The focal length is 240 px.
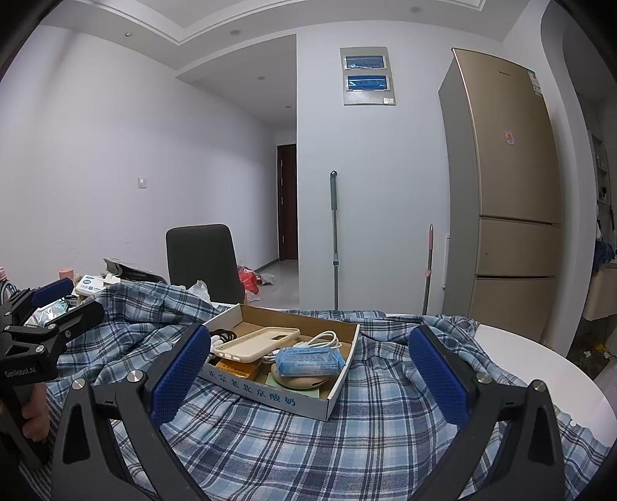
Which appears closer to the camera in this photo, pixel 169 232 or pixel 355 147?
pixel 169 232

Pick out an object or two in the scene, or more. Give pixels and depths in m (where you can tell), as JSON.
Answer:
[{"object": "beige phone case", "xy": [257, 343]}, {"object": "blue tissue pack", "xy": [311, 360], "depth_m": 0.266}, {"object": "white cable", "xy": [326, 339]}]

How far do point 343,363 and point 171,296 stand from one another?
1.190 feet

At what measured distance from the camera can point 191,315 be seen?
1.349ft

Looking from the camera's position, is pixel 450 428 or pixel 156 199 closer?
pixel 450 428

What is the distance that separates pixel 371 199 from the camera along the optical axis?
53.22 inches

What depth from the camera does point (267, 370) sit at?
0.31 metres

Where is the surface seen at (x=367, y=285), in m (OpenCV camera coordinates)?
(0.376, 0.174, 1.442)

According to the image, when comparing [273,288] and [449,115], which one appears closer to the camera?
[449,115]

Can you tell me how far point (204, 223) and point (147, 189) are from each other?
0.86m

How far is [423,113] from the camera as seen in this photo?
114.1 centimetres

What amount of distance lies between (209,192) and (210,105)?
1.07 metres

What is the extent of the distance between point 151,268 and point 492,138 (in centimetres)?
243.1

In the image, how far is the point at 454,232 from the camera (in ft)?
3.77

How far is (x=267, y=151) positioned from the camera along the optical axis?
3.73 metres

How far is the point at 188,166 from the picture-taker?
204.8 centimetres

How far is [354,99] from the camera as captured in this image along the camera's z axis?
4.078 feet

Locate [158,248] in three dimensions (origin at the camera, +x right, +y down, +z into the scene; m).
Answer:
(-1.307, -0.080, 1.793)
